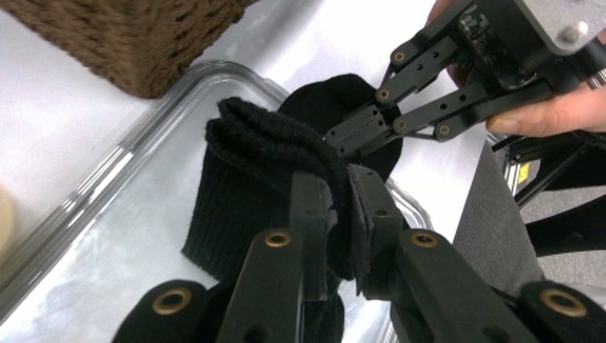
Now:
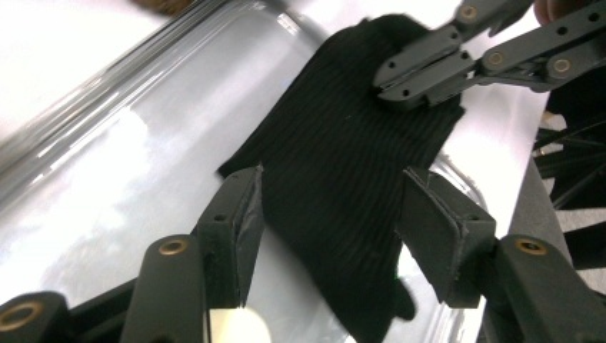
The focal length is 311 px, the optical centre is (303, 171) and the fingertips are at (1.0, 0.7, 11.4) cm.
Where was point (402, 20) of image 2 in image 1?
[348, 79]
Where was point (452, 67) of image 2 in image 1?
[373, 132]
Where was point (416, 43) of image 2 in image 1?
[349, 116]
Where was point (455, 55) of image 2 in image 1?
[374, 123]
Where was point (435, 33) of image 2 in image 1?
[361, 110]
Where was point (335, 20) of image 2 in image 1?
[295, 76]
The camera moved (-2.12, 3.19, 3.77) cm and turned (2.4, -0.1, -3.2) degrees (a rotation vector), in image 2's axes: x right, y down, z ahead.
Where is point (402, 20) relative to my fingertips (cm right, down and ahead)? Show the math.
Match in image 1: (348, 79)
Lens distortion: small
Without the rotation = (348, 79) rotated by (-2.4, 0.1, 3.2) degrees = (353, 96)
Shift in y = 96 − 20 = 76 px
Pixels from centre = 96 − 171 = -75 px
Depth = (focal length × move down − pixels from centre × move ahead) / shift = (311 × 3.19 − (-75) × 3.77) / 76 = (992.09 − (-282.75)) / 76 = 1274.84 / 76 = 16.8 cm
Right of the camera = (x − centre x) × depth / focal length = (402 − 303) × 16.8 / 311 = 5.3 cm
Down from the camera = (y − centre y) × depth / focal length = (20 − 171) × 16.8 / 311 = -8.2 cm
Offset = (right, down, depth) − fingertips = (5.3, -8.2, 16.8) − (1.0, 0.7, 11.4) = (4.3, -8.9, 5.4) cm
Would the fingertips close on that exact spot? no
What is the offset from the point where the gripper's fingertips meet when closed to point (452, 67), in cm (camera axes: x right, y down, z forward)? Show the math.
Match in image 1: (373, 132)
Lens distortion: small
Without the rotation = (373, 132) rotated by (-2.4, 0.1, 3.2) degrees = (375, 149)
Shift in y = 149 − 67 = 82 px
Pixels from centre = 149 − 171 = -22 px
Depth = (focal length × move down − pixels from centre × move ahead) / shift = (311 × 3.19 − (-22) × 3.77) / 82 = (992.09 − (-82.94)) / 82 = 1075.03 / 82 = 13.1 cm
Right of the camera = (x − centre x) × depth / focal length = (452 − 303) × 13.1 / 311 = 6.3 cm
Down from the camera = (y − centre y) × depth / focal length = (67 − 171) × 13.1 / 311 = -4.4 cm
Offset = (right, down, depth) − fingertips = (6.3, -4.4, 13.1) − (1.0, 0.7, 11.4) = (5.3, -5.1, 1.7) cm
Would the fingertips close on that exact spot? no
